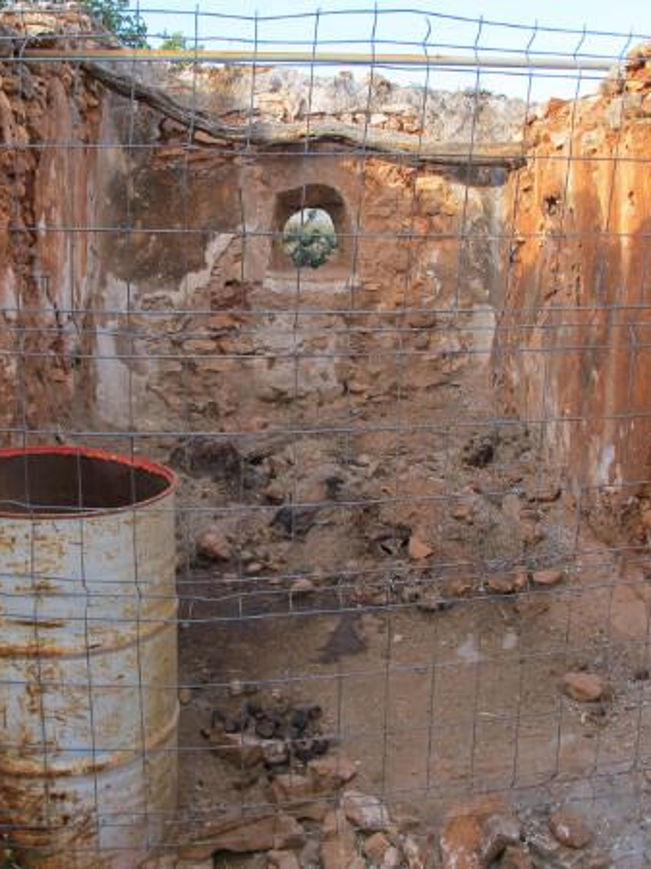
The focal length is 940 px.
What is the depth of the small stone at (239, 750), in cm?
292.0
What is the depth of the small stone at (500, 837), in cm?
242.8
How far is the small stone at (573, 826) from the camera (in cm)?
251.0
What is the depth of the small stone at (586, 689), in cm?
316.6
